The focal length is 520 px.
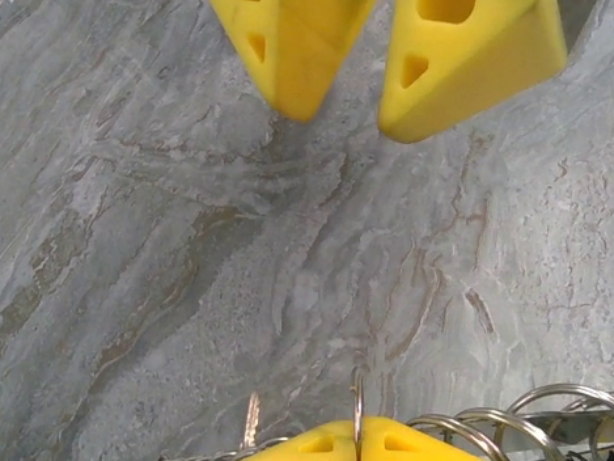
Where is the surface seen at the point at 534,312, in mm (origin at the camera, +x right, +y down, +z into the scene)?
(104, 37, 226)

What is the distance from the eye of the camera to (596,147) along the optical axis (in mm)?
259

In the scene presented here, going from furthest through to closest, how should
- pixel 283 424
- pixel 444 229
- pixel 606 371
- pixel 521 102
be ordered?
pixel 521 102 → pixel 444 229 → pixel 283 424 → pixel 606 371

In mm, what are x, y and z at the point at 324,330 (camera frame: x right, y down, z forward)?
(9, 51, 261)

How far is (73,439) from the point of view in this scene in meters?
0.282

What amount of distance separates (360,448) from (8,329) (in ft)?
1.113

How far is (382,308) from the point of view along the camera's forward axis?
25.5 cm

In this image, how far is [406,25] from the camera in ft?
0.304

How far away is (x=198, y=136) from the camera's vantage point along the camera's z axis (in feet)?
1.252

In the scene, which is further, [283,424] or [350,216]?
[350,216]

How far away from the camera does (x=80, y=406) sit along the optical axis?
0.292 metres

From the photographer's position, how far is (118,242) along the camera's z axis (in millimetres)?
353

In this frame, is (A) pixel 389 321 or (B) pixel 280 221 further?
(B) pixel 280 221

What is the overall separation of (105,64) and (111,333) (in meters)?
0.281

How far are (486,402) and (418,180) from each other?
0.129 metres

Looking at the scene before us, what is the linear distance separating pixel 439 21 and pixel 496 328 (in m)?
0.170

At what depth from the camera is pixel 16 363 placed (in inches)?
12.90

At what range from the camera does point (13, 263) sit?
38.0 centimetres

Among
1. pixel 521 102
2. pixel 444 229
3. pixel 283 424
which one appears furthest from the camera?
pixel 521 102

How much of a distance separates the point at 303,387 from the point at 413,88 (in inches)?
7.32

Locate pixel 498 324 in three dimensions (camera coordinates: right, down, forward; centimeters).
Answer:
(8.8, 4.3, 22.9)

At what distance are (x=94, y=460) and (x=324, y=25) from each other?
0.252m

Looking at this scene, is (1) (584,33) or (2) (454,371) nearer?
(2) (454,371)
